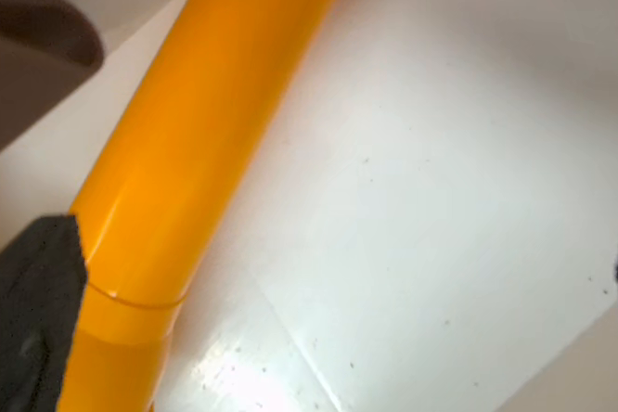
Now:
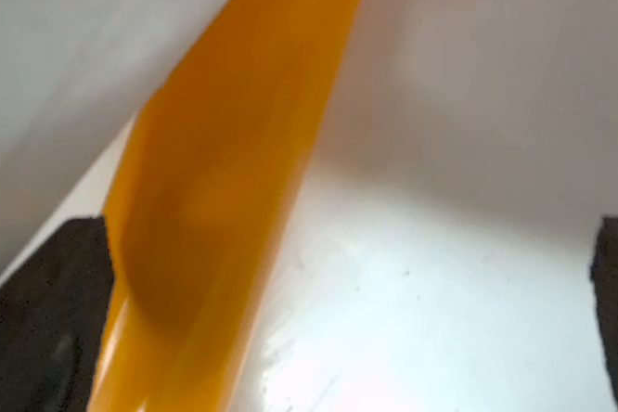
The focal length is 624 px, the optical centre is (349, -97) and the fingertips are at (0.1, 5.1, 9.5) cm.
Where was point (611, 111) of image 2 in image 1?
[538, 66]
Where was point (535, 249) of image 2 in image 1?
[466, 159]
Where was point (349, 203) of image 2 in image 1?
[330, 102]
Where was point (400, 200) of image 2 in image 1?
[371, 102]
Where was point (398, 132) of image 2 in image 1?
[379, 47]
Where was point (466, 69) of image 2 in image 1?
[441, 6]
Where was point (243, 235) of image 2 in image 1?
[251, 93]
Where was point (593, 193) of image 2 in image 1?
[516, 125]
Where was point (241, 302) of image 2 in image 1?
[239, 156]
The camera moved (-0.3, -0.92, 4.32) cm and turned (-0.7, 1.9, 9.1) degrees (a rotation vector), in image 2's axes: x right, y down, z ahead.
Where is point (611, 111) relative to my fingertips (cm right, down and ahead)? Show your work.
In image 1: (538, 66)
Lens distortion: small
With the camera's turn undone = (538, 66) rotated by (0.7, -1.9, -9.1) degrees = (538, 26)
Parallax in y = 26 - 111 = -85 px
Pixels from centre = 26 - (-97) = 123 px
Depth = (focal length · move down - pixels from centre · move ahead) / parallax = (624 · (-0.92) - 123 · 4.32) / (-85) = (-574.08 - 531.36) / (-85) = -1105.44 / (-85) = 13.0 cm
Right of the camera ≈ 5.4 cm
Down from the camera ≈ 4.0 cm
Offset = (right, down, depth) - fingertips = (5.4, 4.0, 13.0) - (0.1, 5.1, 9.5) = (5.3, -1.1, 3.5) cm
Between the fingers? no
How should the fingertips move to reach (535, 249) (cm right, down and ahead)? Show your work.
In image 1: (466, 159)
Lens distortion: small
With the camera's turn undone = (466, 159) rotated by (0.7, -1.9, -9.1) degrees = (482, 129)
Parallax in y = 129 - 249 = -120 px
Pixels from centre = 129 - (-97) = 226 px
Depth = (focal length · move down - pixels from centre · move ahead) / parallax = (624 · (-0.92) - 226 · 4.32) / (-120) = (-574.08 - 976.32) / (-120) = -1550.4 / (-120) = 12.9 cm
Right of the camera ≈ 3.9 cm
Down from the camera ≈ 6.7 cm
Offset = (right, down, depth) - fingertips = (3.9, 6.7, 12.9) - (0.1, 5.1, 9.5) = (3.8, 1.6, 3.4) cm
Between the fingers? no
